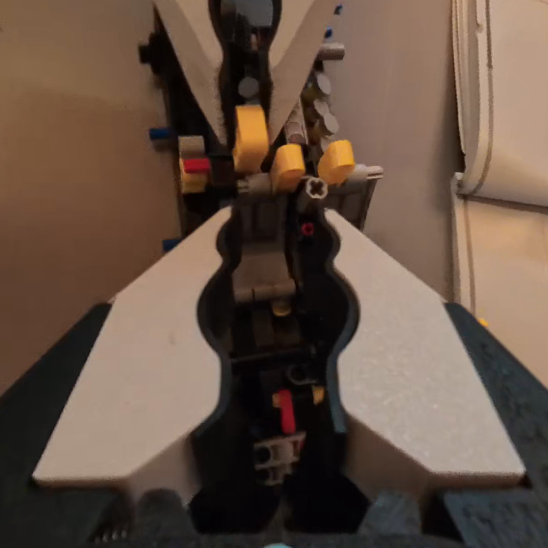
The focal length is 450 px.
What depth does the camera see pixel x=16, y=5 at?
Estimated at 19.5 centimetres.
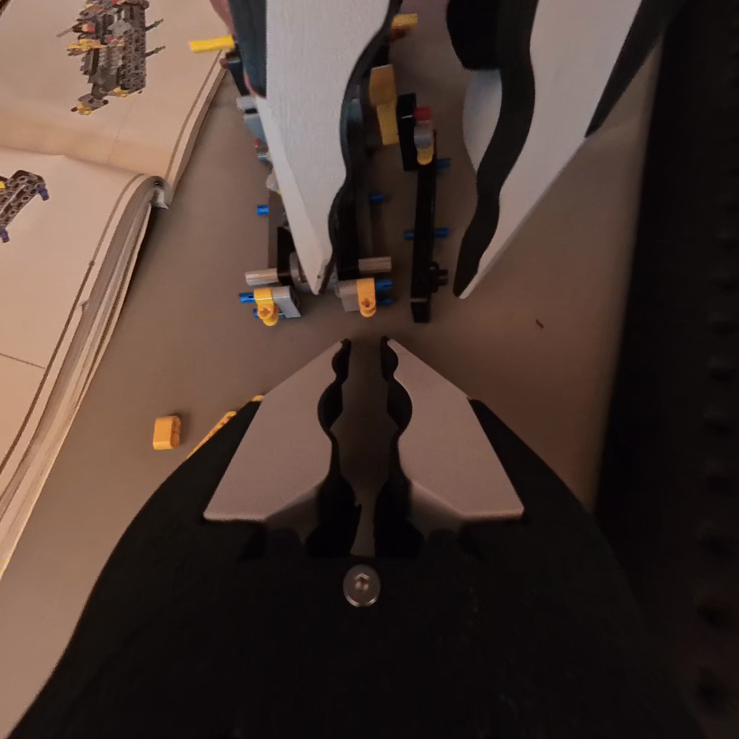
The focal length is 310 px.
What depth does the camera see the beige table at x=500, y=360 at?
Estimated at 15.3 centimetres.
